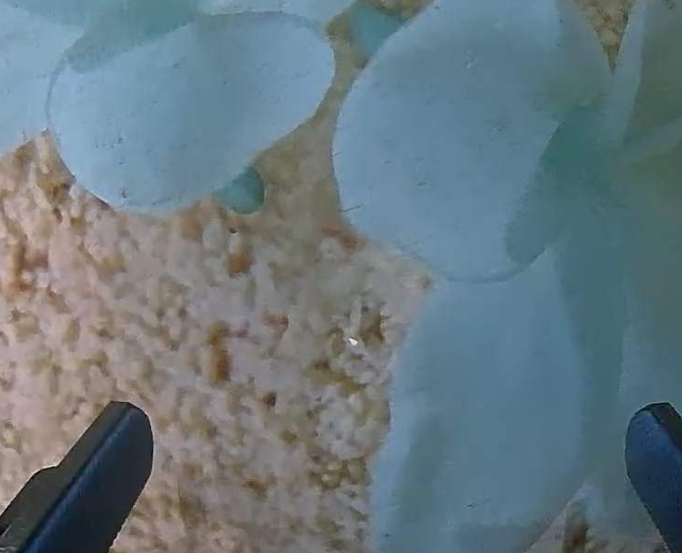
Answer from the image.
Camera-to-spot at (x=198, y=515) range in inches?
About 5.5 in.
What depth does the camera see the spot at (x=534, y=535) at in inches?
It's about 6.1 in away.
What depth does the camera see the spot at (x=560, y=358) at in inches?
I'd say 5.9 in.
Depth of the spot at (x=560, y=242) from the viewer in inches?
Depth: 5.8 in.
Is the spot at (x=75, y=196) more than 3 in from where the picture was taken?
Yes.
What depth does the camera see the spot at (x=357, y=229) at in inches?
Looks like 5.5 in.
